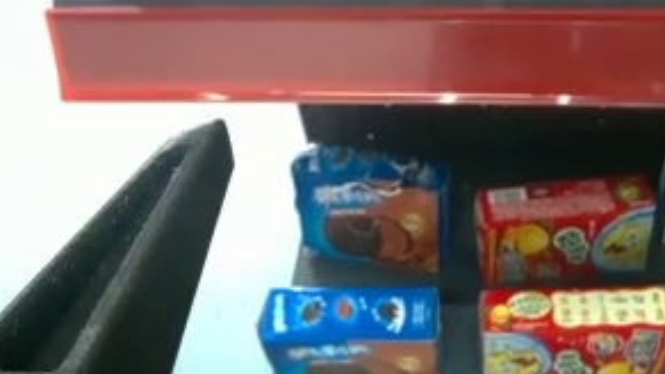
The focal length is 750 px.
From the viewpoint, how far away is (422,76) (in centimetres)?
31.4

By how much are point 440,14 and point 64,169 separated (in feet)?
4.254

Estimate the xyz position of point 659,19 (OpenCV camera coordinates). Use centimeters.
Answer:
(13.0, -6.7, 28.6)

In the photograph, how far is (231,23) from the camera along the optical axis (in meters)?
0.324

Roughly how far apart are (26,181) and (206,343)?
50.5 cm

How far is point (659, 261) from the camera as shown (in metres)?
0.641

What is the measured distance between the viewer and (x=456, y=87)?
312 millimetres

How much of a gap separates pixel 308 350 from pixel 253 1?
32.5cm

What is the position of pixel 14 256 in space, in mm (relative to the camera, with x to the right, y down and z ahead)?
(-523, 117, 1389)

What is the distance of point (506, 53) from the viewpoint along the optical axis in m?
0.303

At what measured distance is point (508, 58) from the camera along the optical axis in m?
0.303

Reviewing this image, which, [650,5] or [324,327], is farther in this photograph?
[324,327]

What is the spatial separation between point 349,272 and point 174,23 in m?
0.396

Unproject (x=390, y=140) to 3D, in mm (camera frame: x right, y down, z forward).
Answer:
(54, -41, 665)

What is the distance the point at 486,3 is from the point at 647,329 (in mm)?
344

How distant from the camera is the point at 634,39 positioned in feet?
0.953

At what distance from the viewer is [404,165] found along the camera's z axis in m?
0.630

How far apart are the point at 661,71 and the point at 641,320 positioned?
30.1cm

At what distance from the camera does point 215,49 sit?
330 mm
